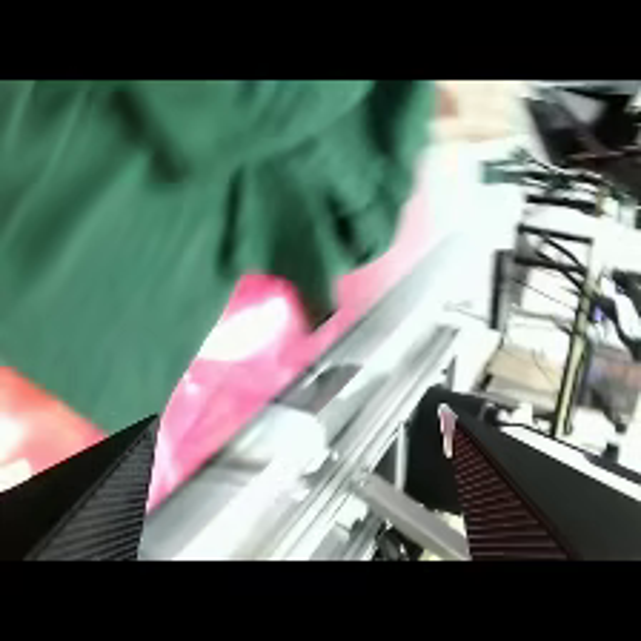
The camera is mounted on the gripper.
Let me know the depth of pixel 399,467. 30 inches
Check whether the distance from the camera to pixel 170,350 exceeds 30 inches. no
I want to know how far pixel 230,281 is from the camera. 17 inches
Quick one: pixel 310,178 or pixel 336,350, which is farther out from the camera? pixel 336,350
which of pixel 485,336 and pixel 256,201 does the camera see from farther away pixel 485,336
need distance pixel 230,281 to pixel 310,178 4 inches
